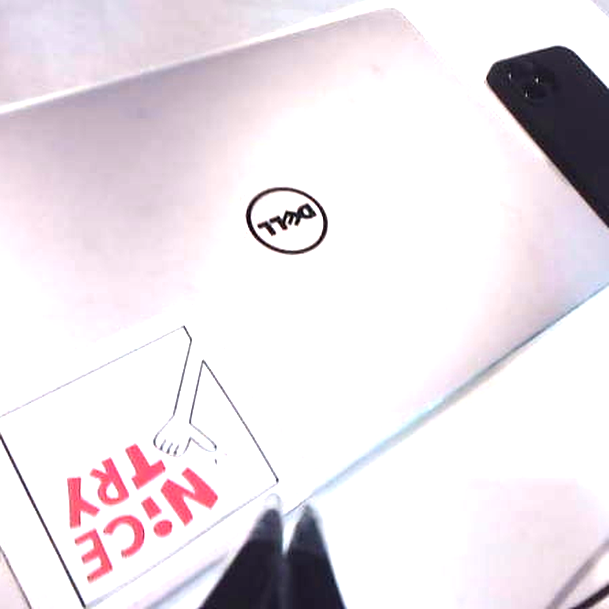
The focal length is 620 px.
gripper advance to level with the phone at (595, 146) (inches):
13.0
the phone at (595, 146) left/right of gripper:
right
